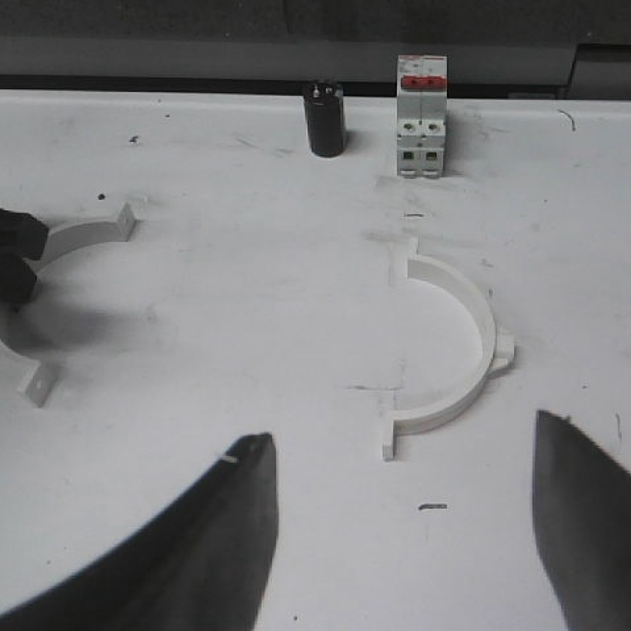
Width-wise, the black cylinder located at [324, 97] comes in at 2.9cm.
The width across the breaker located at [422, 72] works out to 3.5cm.
The longest visible dimension of the black cylinder located at [324, 97] is 5.7cm.
Seen from the camera, the breaker located at [422, 72] lies at a depth of 45.9cm.
The black cylinder located at [324, 97] and the breaker located at [422, 72] sit about 7.4cm from each other.
Along the camera's viewing axis, the black cylinder located at [324, 97] is 47.4cm out.
